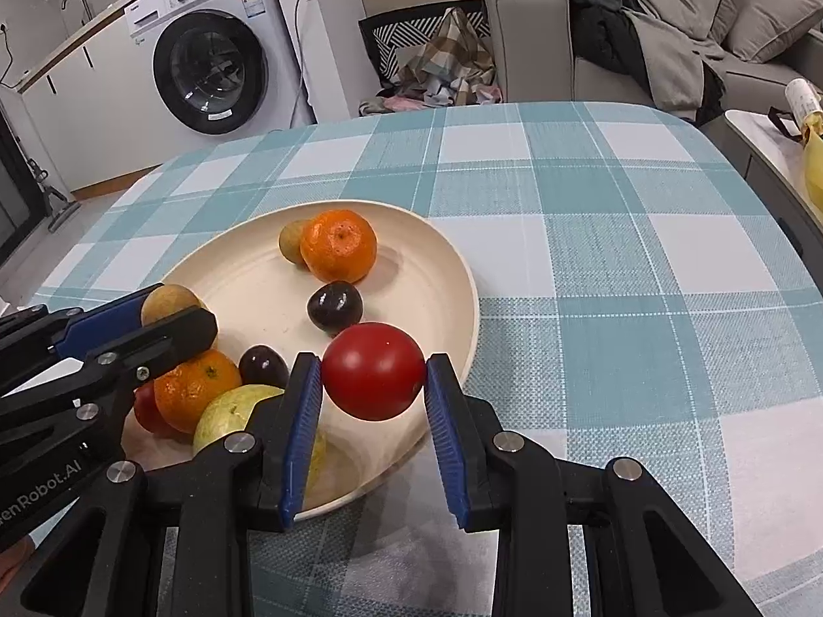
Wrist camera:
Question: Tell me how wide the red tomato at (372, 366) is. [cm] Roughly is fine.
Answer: 3 cm.

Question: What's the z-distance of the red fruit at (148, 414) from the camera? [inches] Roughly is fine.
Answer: 6 in.

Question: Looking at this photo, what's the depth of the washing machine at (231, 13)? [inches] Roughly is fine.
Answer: 42 in.

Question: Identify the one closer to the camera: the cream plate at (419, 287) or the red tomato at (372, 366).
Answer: The red tomato.

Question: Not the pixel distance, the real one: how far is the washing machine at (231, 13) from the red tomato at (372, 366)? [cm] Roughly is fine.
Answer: 136 cm.

